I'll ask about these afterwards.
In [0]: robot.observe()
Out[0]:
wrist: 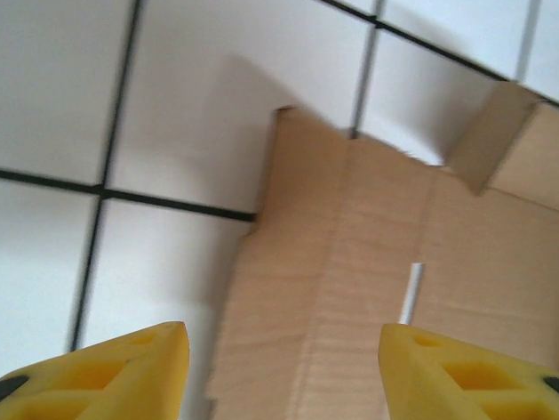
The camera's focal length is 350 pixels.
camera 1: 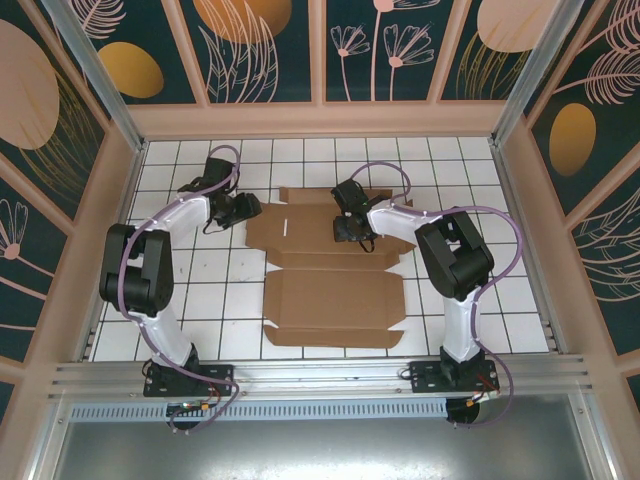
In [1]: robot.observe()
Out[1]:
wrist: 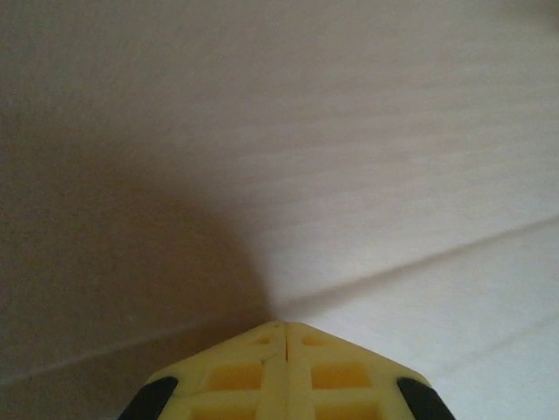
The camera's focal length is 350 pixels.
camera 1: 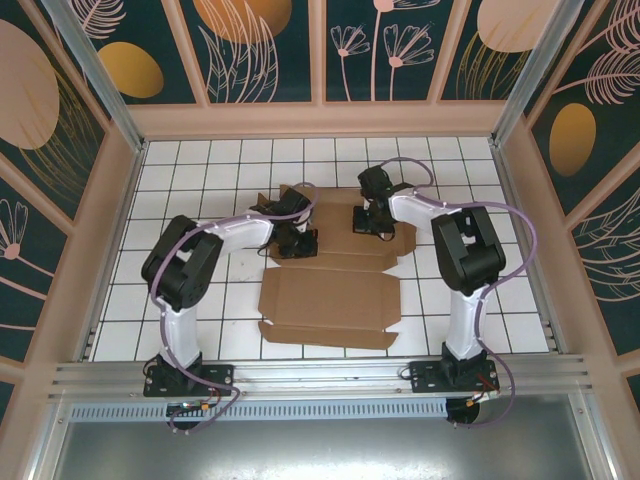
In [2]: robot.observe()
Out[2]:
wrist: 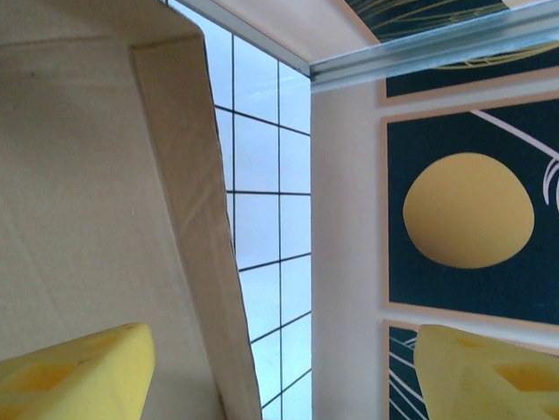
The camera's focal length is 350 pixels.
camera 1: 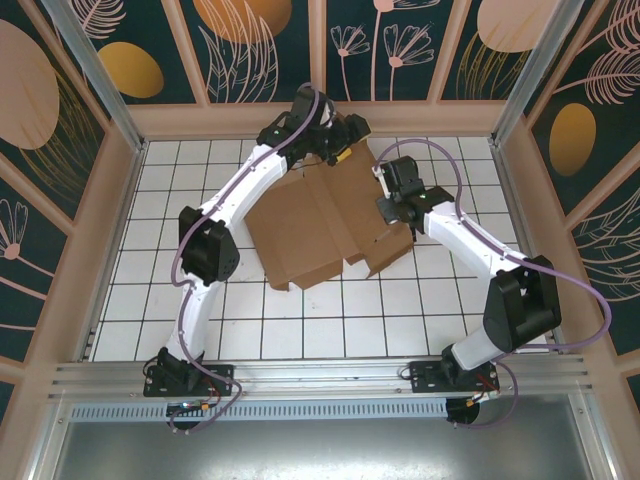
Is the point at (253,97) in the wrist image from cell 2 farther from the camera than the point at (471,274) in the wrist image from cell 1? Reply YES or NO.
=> YES
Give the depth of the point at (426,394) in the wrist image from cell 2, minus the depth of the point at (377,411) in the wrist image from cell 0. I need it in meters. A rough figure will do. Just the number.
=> -0.09
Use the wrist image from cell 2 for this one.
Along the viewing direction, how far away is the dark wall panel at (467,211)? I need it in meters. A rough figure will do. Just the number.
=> 0.54
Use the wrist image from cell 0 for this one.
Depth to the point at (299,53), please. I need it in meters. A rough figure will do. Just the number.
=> 0.15
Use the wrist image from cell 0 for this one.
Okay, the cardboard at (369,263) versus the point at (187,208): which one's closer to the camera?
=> point at (187,208)
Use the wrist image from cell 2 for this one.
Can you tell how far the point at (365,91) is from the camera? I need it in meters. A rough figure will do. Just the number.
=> 0.62
